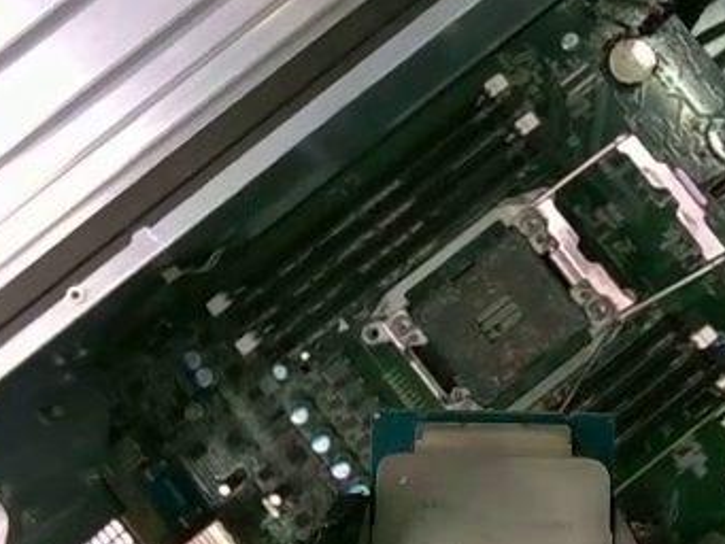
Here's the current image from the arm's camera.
Input: depth of pixel <109, 368>
Reply in plain English.
Output: I'd estimate 37.9 centimeters.
Input: quick q: pixel <470, 86> under 20 centimeters from the cam? Reply YES or NO.
Output: NO.
Input: Checking: how far is pixel <419, 18> from my camera right now? Reply in plain English.
Output: Its depth is about 21.3 centimeters.
Input: How much distance lies between pixel <419, 18> and pixel <575, 232>, point to point? Reply in plain English.
Output: Roughly 16.0 centimeters in a straight line.
Input: What distance is there between pixel <117, 460> and pixel <356, 215>? Reply in plain English.
Output: Looks like 13.8 centimeters.
Input: depth of pixel <117, 460>
Reply in plain English.
Output: Around 35.6 centimeters.
Input: Along the viewing direction, how far away is pixel <575, 232>? Reply in plain English.
Output: It's about 34.6 centimeters away.
Input: Depth to pixel <660, 222>, please. Reply in plain English.
Output: Around 35.4 centimeters.
